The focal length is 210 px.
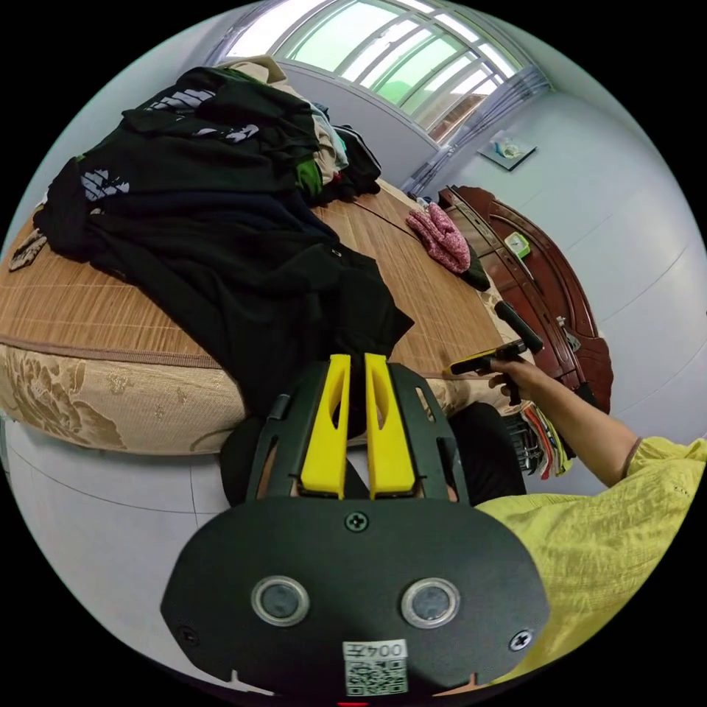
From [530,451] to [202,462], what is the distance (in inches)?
54.77

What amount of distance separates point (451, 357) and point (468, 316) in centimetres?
37.7

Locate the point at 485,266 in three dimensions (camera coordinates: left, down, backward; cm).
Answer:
(-93.5, -66.7, -122.4)

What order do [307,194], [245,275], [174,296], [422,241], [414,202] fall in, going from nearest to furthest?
[174,296]
[245,275]
[307,194]
[422,241]
[414,202]

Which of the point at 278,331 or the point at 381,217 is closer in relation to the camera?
the point at 278,331

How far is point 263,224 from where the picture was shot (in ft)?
0.996

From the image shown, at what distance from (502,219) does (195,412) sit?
2.149 metres

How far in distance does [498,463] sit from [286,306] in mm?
537

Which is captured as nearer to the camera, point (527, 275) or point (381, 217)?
point (381, 217)

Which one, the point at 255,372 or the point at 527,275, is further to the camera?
the point at 527,275

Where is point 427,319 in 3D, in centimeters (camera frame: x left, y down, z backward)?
(-19.6, -10.9, -53.9)

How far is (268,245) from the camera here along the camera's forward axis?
30.8cm

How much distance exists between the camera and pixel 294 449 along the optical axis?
2.72 inches

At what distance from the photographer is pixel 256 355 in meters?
0.238

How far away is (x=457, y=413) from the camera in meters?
0.508

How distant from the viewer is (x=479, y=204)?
4.509 ft

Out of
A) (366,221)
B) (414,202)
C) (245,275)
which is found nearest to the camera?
(245,275)

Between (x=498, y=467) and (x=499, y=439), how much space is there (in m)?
0.079

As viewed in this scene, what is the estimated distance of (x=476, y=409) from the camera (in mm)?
498

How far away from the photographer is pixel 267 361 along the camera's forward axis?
24.4 cm

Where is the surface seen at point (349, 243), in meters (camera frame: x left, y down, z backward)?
(0.016, -0.312, -0.504)

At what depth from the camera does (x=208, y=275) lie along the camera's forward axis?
23.1cm

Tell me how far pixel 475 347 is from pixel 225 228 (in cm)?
78.0
